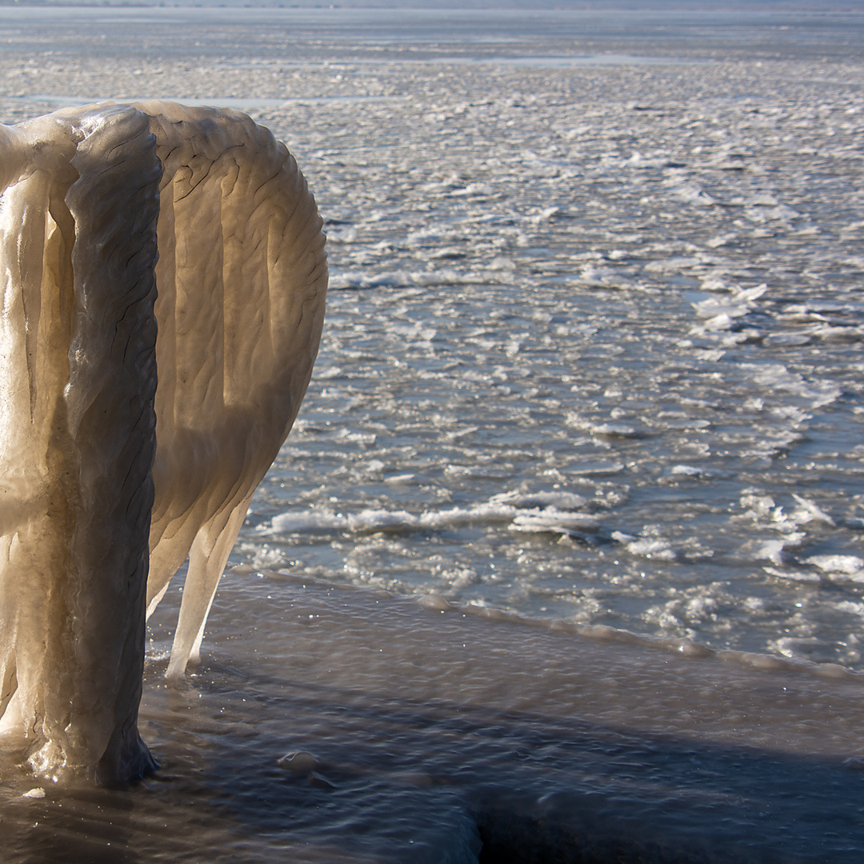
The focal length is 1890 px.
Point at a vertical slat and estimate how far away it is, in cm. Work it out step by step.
Position in the image: (107, 446)
Endpoints: (102, 778), (118, 109)
Size in the image = sqrt((118 - 102)**2 + (778 - 109)**2) = 669 px
Physical size ~ 107.0 cm
Depth = focal length * physical size / size in the image = 1890 * 107.0 / 669 = 302.3 cm
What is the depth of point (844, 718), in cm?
360.9
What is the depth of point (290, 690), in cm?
363.3
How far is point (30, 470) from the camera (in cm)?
305.4
